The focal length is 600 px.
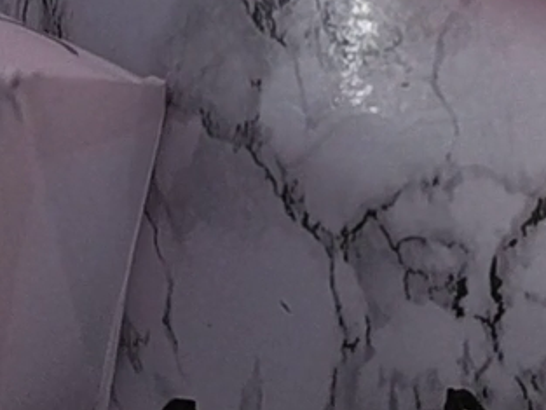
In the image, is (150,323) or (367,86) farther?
(150,323)

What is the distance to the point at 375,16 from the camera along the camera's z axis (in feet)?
0.360

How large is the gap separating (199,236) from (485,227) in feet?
0.215

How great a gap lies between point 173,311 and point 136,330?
1.6cm

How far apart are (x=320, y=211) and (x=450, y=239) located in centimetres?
2.7

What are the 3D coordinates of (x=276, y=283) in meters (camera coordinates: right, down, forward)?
(0.001, 0.016, 0.124)

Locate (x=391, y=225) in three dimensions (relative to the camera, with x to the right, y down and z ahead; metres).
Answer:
(0.021, 0.004, 0.108)

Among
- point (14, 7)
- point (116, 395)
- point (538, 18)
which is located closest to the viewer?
point (538, 18)

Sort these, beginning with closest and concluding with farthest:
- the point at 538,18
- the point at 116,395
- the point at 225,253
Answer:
the point at 538,18 → the point at 225,253 → the point at 116,395

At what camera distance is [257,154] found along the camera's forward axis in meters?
0.127

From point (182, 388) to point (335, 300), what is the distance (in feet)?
0.163

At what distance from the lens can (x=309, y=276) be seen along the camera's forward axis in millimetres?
119

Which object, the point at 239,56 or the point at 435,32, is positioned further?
the point at 239,56

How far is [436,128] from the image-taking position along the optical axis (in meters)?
0.103

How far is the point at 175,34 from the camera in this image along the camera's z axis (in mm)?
143

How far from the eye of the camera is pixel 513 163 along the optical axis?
9.4 cm

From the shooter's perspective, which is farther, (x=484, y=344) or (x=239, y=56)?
(x=239, y=56)

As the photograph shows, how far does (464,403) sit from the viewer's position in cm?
9.0

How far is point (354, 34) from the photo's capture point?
11.2 centimetres

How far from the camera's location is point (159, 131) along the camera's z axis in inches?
5.61

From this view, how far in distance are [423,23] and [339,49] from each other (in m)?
0.018

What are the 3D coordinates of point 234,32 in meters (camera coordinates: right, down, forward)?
(-0.009, -0.039, 0.131)
